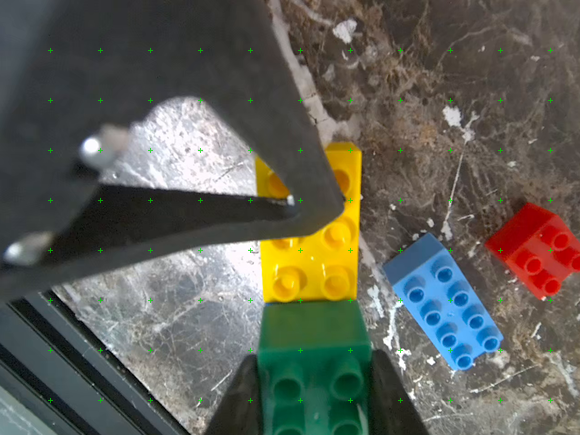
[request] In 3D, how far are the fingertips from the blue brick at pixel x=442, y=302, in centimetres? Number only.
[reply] 8.6
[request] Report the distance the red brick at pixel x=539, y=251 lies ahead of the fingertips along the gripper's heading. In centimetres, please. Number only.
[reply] 6.1
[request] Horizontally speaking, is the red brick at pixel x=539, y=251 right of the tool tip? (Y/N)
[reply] Y
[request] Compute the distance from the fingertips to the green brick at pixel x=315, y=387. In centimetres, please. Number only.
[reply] 1.0
